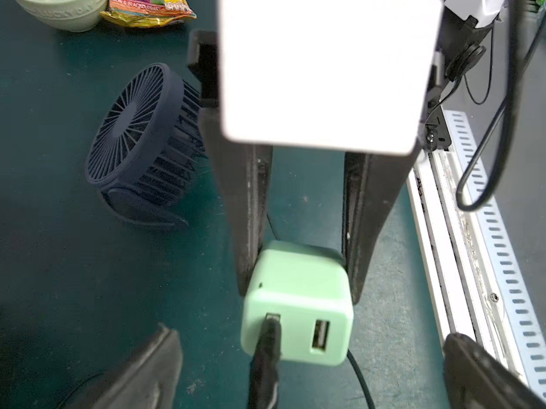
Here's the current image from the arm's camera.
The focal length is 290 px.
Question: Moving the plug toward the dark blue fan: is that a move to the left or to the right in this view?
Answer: left

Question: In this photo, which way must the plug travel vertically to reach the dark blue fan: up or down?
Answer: up

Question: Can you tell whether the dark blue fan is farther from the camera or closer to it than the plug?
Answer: farther

